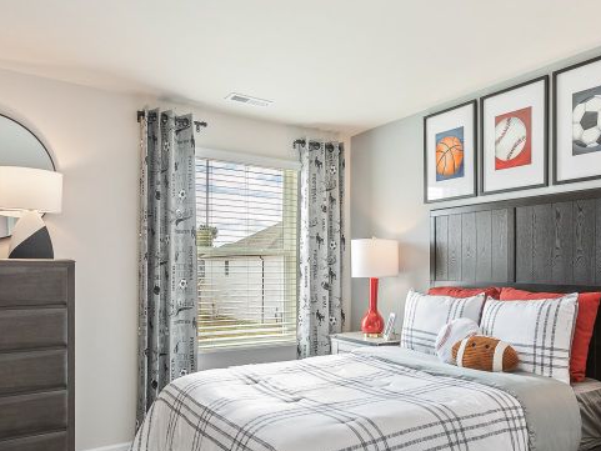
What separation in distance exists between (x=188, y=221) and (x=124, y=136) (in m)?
0.73

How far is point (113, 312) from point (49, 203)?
0.87 m

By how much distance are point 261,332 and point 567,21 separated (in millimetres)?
3085

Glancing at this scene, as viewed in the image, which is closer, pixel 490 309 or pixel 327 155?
pixel 490 309

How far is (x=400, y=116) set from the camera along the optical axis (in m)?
4.26

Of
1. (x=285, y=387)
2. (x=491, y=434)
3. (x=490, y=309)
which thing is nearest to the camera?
(x=491, y=434)

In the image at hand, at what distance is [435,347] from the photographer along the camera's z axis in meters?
2.98

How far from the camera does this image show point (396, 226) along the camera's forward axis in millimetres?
4268

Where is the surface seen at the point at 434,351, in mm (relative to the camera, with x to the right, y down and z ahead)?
(806, 762, 3021)

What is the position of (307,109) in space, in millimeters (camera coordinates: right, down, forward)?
(69, -884, 4128)

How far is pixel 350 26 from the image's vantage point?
274 cm

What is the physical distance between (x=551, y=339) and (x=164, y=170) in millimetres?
2772

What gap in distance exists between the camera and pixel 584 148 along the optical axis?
2875mm

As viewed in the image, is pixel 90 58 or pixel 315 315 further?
pixel 315 315

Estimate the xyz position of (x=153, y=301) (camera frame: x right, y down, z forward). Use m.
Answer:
(-1.03, 0.55, 3.72)

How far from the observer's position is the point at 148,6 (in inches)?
103

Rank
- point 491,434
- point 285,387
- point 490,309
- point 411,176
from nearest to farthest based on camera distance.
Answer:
point 491,434
point 285,387
point 490,309
point 411,176

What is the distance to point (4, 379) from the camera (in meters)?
2.85

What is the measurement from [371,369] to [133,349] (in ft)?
6.19

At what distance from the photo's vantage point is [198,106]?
4114 mm

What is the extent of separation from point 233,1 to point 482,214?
2030mm

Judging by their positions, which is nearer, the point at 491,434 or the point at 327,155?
the point at 491,434

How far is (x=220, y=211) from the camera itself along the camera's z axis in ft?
13.9
